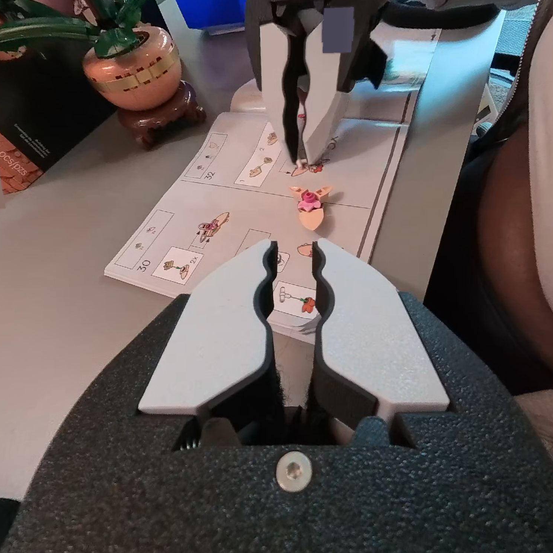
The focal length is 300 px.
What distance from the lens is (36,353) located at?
0.669 feet

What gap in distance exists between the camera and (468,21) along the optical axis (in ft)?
0.948

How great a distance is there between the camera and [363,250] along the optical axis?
18.5cm

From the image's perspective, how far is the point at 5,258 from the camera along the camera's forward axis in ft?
0.853

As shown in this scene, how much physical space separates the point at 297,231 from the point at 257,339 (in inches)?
5.32

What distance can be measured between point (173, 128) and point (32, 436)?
27.5cm

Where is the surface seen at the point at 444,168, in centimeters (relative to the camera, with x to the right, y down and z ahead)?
(12.1, -7.9, 20.4)

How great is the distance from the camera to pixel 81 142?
33.5 cm

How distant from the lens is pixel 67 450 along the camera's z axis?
61 millimetres

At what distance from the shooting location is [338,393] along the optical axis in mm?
71

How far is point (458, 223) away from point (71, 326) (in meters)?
0.287

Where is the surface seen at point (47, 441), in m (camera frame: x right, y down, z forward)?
(-0.121, 0.087, 0.173)

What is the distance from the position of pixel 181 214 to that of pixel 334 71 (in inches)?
5.88

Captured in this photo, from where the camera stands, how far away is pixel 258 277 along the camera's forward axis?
103mm

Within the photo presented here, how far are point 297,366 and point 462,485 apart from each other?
0.115 m

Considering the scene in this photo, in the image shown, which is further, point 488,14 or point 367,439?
point 488,14

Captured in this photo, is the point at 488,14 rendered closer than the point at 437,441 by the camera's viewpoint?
No

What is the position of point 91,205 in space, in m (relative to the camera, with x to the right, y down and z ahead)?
(-0.161, -0.064, 0.273)

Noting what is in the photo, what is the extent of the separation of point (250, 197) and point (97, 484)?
0.202 metres

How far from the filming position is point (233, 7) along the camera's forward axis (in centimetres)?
38.0
